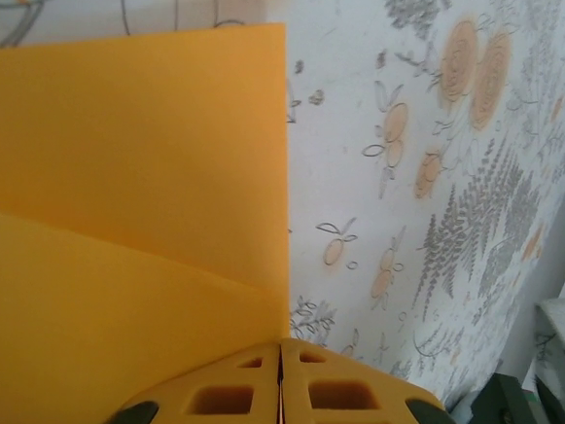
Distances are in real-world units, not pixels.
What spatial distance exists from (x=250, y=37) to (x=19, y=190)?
0.140 feet

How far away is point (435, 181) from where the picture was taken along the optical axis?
0.501ft

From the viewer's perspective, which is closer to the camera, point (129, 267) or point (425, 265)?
point (129, 267)

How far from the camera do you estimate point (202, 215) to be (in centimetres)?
6.8

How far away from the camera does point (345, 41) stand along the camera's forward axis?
86 mm

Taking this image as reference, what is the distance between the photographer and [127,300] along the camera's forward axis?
61 mm

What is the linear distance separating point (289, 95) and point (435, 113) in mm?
76

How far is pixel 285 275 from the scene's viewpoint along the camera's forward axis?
9.1 centimetres

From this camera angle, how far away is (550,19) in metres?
0.203

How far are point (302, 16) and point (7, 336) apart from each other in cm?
7.2

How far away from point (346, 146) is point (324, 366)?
53mm

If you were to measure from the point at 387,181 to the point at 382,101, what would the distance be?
1.06 inches

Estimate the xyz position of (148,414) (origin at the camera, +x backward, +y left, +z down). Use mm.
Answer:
(-59, 21, 32)

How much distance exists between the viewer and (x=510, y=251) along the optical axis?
0.342 metres

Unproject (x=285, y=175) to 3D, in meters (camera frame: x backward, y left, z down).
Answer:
(-0.081, -0.001, -0.008)

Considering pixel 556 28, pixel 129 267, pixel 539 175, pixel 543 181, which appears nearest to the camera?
pixel 129 267

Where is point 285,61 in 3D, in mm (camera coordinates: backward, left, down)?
(-72, -1, -28)

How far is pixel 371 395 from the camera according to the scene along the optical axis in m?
0.066

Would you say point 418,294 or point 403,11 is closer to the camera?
point 403,11

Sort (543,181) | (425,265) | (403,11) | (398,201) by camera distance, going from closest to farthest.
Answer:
1. (403,11)
2. (398,201)
3. (425,265)
4. (543,181)

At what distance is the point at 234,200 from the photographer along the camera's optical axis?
7.3cm

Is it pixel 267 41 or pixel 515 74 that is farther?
pixel 515 74

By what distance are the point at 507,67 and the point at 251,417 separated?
7.27 inches
